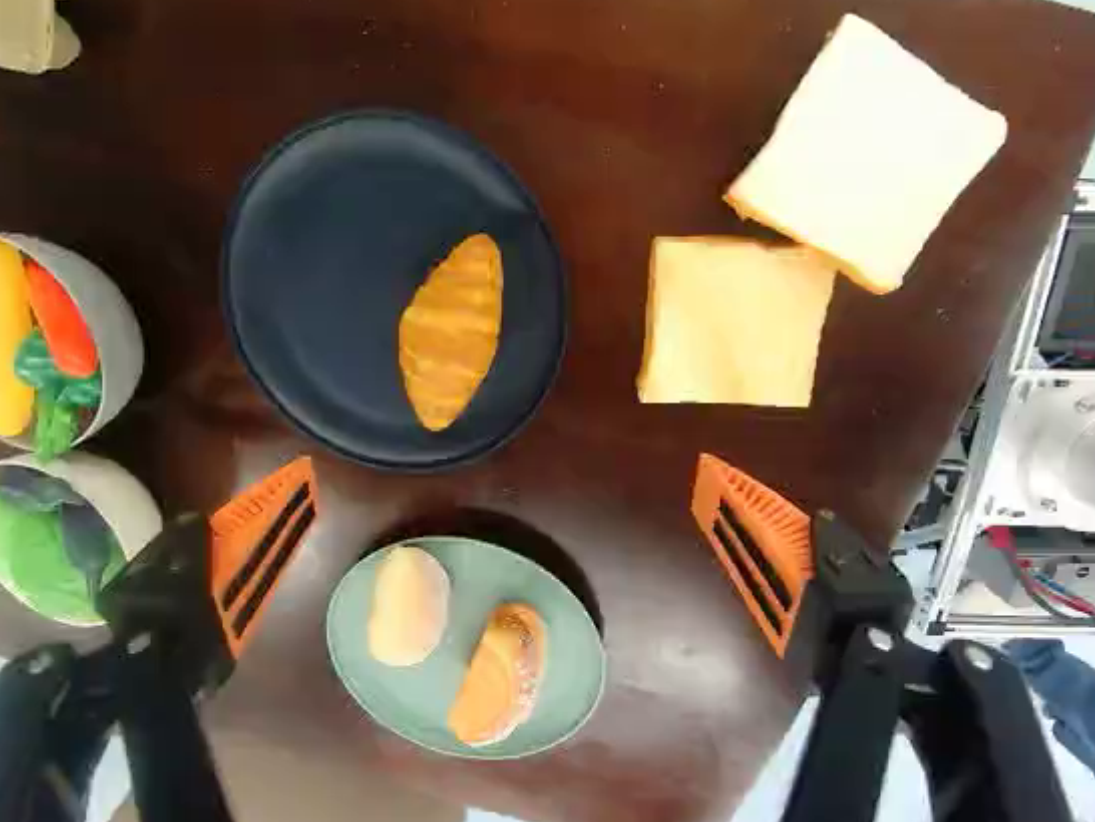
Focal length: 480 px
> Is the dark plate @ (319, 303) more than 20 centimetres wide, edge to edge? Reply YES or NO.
YES
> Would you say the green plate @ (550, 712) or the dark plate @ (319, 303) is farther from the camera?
The green plate
